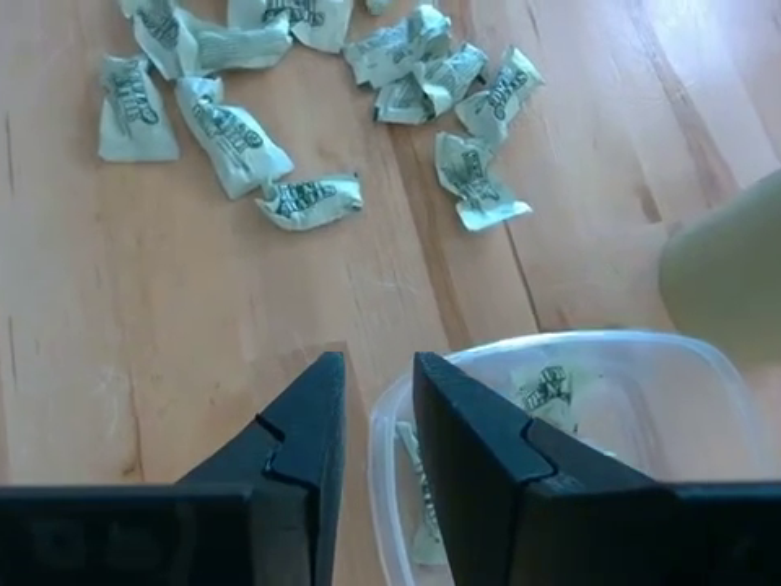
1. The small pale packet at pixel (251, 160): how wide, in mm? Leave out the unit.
26
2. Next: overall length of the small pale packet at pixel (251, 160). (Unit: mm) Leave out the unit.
51
